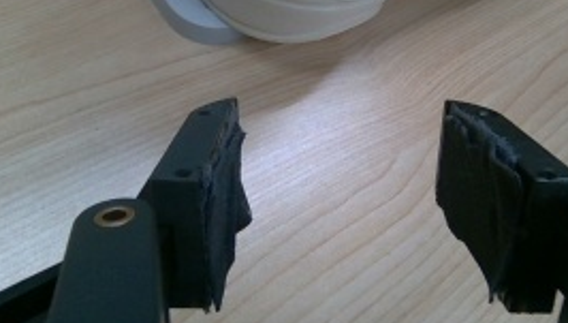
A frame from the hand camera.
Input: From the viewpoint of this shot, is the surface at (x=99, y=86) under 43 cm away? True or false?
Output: True.
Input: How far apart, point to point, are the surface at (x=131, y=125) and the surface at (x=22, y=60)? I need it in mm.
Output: My estimate is 48 mm.
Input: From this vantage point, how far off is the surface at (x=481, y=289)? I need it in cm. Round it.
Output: About 19 cm from the camera.
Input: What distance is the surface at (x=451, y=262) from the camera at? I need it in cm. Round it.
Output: Around 19 cm.
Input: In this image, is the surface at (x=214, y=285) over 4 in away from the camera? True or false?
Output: False.
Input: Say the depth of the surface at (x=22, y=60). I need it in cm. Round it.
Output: It's roughly 18 cm from the lens.
